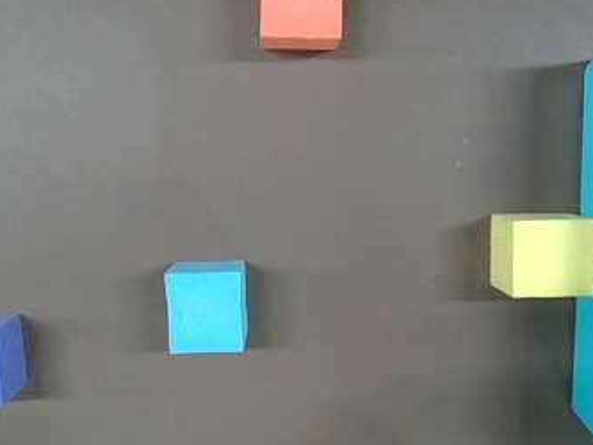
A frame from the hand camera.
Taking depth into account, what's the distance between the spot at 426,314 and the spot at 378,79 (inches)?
8in

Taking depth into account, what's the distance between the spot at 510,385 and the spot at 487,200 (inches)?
6in

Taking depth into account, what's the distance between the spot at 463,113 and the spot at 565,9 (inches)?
5in

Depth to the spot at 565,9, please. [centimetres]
56cm

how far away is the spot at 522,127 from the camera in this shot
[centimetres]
57cm

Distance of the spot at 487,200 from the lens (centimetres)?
58cm

